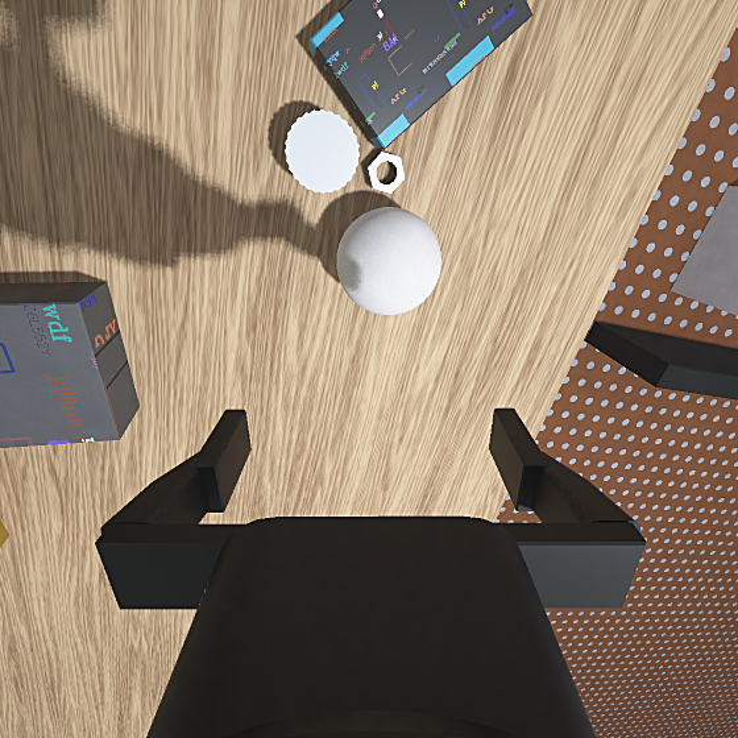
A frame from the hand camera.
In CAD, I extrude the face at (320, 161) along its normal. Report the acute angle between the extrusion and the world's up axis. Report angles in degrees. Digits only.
0
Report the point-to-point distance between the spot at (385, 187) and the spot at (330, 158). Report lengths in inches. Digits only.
1.6
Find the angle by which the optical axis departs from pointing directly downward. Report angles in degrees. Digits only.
29
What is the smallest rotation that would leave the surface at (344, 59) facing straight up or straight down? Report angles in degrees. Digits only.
0
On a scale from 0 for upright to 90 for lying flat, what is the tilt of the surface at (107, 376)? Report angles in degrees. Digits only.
1
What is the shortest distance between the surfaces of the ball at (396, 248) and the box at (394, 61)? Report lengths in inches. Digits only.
1.1
